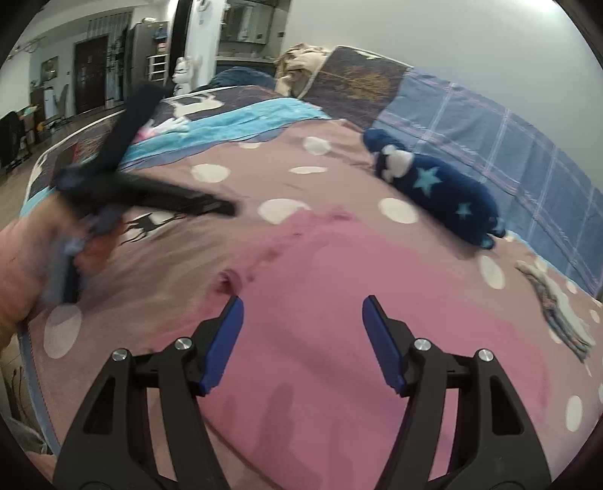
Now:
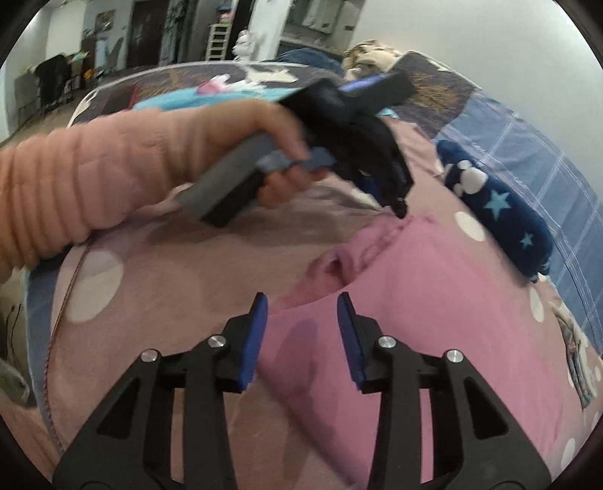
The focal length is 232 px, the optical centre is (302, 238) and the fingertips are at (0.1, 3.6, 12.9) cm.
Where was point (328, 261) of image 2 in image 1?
[220, 281]
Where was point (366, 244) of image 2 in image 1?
[255, 259]
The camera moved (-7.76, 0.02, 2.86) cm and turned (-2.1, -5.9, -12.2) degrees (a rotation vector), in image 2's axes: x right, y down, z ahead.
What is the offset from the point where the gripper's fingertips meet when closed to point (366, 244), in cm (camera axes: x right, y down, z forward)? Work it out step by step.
Same point in image 1: (255, 259)
Lens distortion: small
Corrected for the turn = (255, 259) rotated by (2.1, 5.9, 12.2) degrees = (277, 243)
Parallax in x = 277 − 366 = -89 px
Pixels from centre = 277 − 302 = -25 px
Depth = (focal length × move right − pixels from centre × move ahead) / parallax = (232 × (-7.76) − (-25) × 2.86) / (-89) = (-1800.32 − (-71.5)) / (-89) = -1728.82 / (-89) = 19.4 cm
Right of the camera ≈ 5.6 cm
Down from the camera ≈ 0.5 cm
From the fingertips = (right, down, depth) − fingertips = (5.6, 0.5, 19.4) − (0.1, 3.6, 12.9) = (5.5, -3.1, 6.5) cm
Between the fingers? no
